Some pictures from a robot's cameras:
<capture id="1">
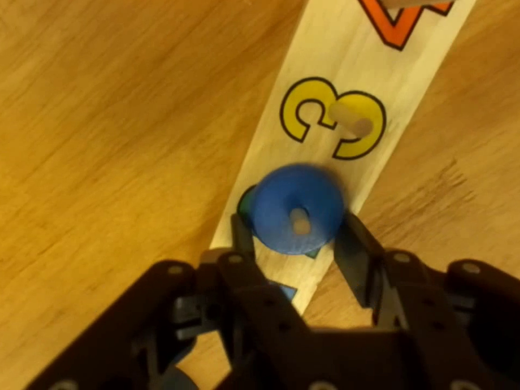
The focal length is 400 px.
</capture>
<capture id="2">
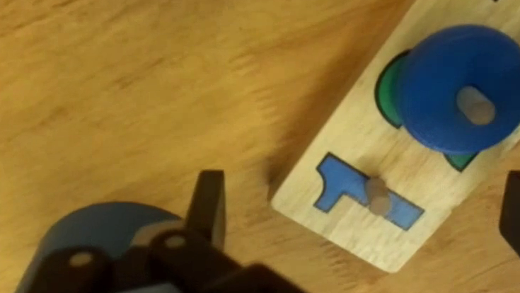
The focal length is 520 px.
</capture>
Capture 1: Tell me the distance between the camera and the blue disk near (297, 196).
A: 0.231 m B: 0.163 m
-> B
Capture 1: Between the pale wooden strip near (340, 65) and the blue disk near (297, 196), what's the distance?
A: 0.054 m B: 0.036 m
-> A
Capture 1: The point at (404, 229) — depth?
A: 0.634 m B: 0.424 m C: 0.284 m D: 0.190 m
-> D
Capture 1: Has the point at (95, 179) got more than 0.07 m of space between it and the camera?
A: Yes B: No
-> A
